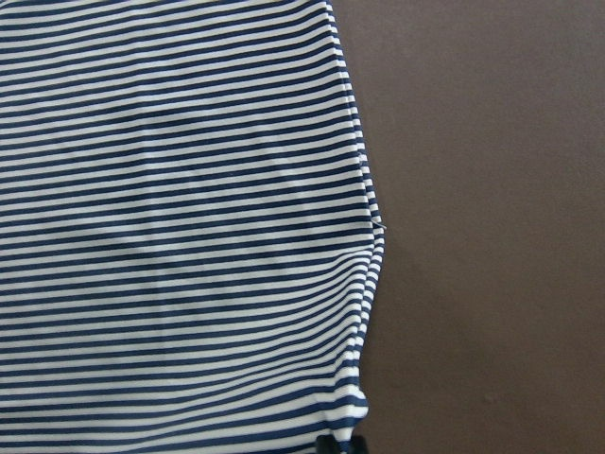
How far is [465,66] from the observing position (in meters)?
0.222

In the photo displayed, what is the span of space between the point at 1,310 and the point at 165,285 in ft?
0.311

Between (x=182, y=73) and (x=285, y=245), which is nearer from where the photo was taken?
(x=285, y=245)

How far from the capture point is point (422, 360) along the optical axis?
8.39 inches

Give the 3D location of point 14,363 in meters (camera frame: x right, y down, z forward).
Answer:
(-0.154, 0.074, 0.233)

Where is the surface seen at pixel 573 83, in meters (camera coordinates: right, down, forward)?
(0.133, -0.070, 0.216)

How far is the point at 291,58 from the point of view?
23.5 cm

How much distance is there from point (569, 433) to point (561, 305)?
0.059 meters

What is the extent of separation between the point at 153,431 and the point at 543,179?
22.5cm

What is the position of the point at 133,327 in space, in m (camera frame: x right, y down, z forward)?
(-0.089, 0.053, 0.228)

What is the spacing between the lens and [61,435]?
219 millimetres

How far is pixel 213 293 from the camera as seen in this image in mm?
226

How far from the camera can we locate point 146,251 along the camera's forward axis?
229 mm

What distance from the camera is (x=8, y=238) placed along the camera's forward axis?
0.789 ft

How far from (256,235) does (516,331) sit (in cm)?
13.6

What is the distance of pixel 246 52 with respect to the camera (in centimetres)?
24.0

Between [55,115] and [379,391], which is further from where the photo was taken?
[55,115]

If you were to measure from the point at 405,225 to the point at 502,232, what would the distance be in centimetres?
4.7

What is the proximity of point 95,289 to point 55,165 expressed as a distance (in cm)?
7.4

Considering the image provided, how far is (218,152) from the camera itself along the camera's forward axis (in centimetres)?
23.4

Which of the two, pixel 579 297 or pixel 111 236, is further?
pixel 111 236
